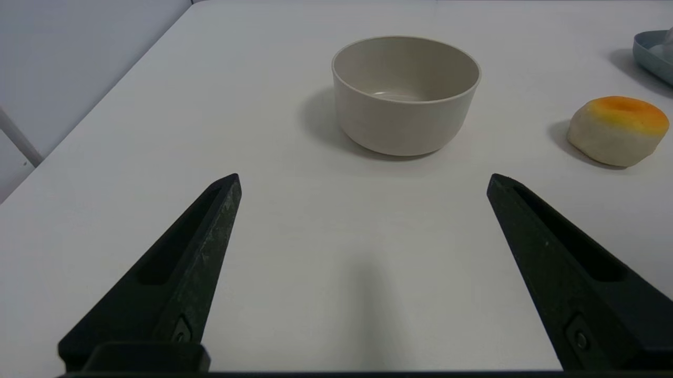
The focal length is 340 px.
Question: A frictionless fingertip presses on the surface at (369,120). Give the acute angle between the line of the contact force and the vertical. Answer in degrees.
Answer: 86

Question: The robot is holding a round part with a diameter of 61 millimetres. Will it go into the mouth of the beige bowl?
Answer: Yes.

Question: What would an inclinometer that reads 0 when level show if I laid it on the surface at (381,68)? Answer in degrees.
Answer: 78

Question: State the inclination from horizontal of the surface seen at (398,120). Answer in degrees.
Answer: 87

